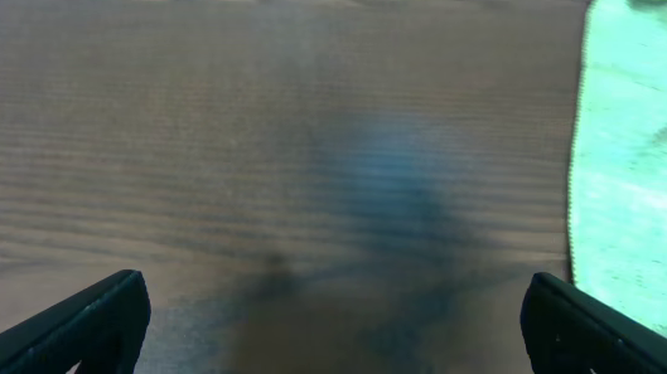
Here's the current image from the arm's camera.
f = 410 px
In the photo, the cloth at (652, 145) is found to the right of the gripper.
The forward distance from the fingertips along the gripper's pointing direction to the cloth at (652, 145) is 0.139m.
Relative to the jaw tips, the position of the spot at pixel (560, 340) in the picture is lower.
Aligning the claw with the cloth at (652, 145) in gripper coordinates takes 0.184m right and 0.029m down.
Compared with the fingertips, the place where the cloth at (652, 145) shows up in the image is higher.
